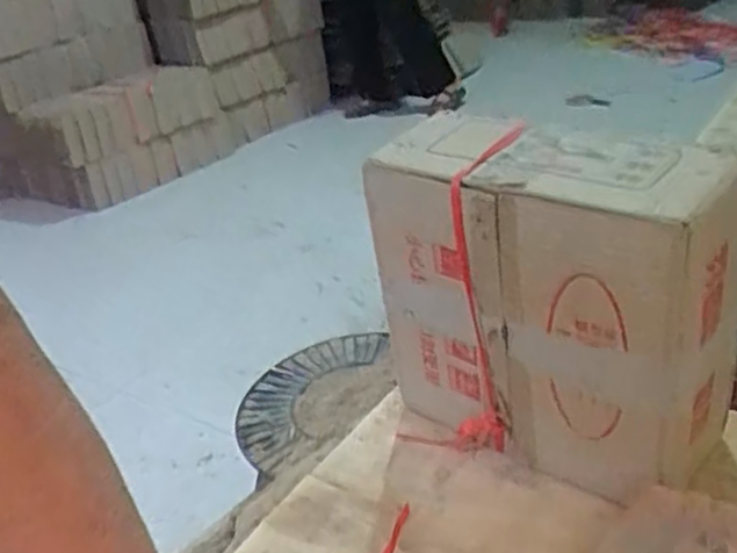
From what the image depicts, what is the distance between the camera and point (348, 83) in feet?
9.040

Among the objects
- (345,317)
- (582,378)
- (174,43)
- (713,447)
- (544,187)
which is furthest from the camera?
(174,43)

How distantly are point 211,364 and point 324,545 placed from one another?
36.45 inches

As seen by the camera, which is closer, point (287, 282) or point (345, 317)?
point (345, 317)

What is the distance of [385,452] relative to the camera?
0.747 meters

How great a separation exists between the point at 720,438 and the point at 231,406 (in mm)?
936

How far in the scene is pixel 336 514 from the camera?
687 mm

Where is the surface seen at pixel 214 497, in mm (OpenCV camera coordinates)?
(-260, 372, 1322)

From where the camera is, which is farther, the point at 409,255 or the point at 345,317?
the point at 345,317

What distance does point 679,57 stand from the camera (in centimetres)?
256.4

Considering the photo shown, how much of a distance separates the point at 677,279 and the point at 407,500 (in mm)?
316

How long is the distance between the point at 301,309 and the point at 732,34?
1.759 meters

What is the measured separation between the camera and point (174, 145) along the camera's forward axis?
251.2 cm

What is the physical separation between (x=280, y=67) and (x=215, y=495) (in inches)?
66.71

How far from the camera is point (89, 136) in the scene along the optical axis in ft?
8.331

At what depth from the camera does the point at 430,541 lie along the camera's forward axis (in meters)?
0.656

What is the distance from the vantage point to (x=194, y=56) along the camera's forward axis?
8.380ft

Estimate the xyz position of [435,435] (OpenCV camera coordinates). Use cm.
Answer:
(6.5, 15.3, 75.4)

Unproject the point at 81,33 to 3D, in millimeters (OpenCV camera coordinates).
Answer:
(-917, -778, 2518)

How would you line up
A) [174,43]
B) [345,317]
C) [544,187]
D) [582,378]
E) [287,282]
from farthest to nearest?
[174,43], [287,282], [345,317], [582,378], [544,187]

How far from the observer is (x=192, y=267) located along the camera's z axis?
6.443ft

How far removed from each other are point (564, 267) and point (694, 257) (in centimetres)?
8.8

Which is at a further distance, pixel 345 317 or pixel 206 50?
pixel 206 50
